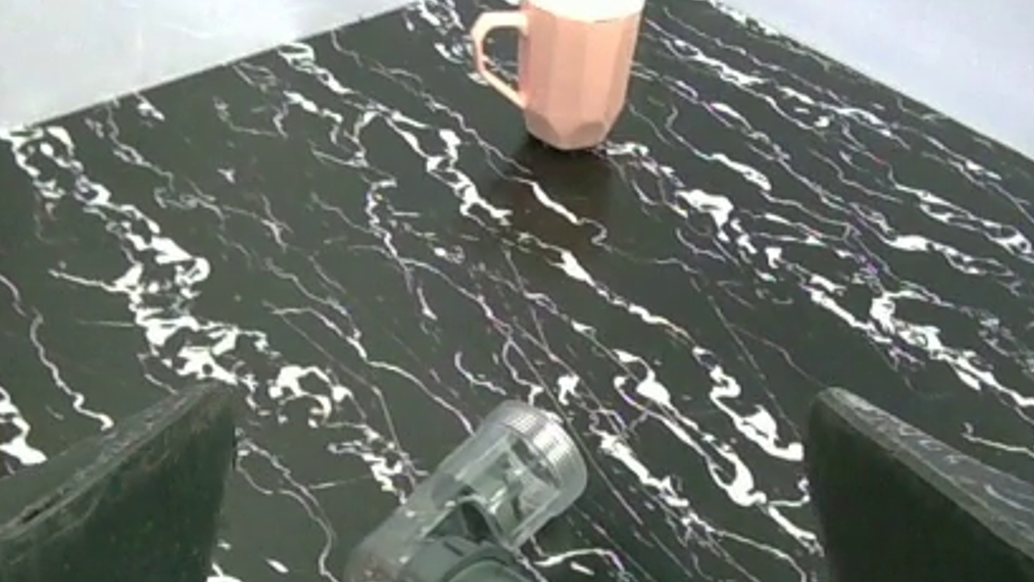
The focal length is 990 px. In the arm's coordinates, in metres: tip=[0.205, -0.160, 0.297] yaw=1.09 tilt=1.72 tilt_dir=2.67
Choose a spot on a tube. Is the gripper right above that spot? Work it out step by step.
Tube: pixel (509, 479)
Where the gripper would land: below the image
Offset right in the image ~ 0.013 m
Offset up in the image ~ 0.175 m
Image right, in the arm's axes = (cos(yaw), sin(yaw)) = (cos(1.09), sin(1.09)) = (0.462, 0.887)
Image up, in the arm's axes = (-sin(yaw), cos(yaw)) = (-0.887, 0.462)
Move = offset right * image right + offset up * image up = 0.013 * (0.462, 0.887) + 0.175 * (-0.887, 0.462) = (-0.149, 0.092) m
Goal = tip + move = (0.205, -0.160) + (-0.149, 0.092) = (0.056, -0.068) m
Length of the move = sqrt((-0.149)**2 + 0.092**2) = 0.175 m
Lined up (within 0.02 m)? 0.175 >= 0.02, so no
